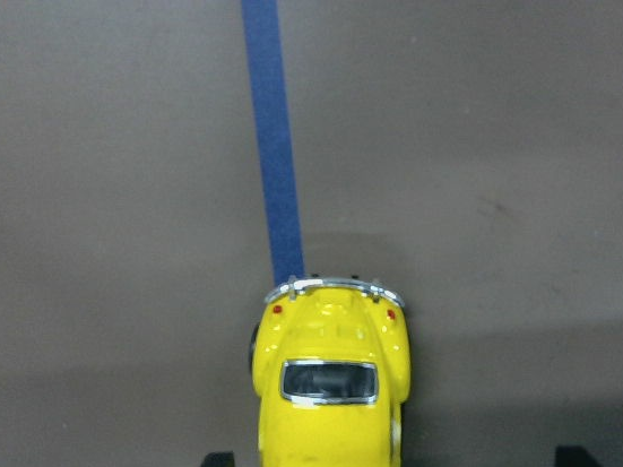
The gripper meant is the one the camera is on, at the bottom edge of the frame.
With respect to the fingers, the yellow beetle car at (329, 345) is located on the left.
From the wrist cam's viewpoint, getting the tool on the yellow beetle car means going up.
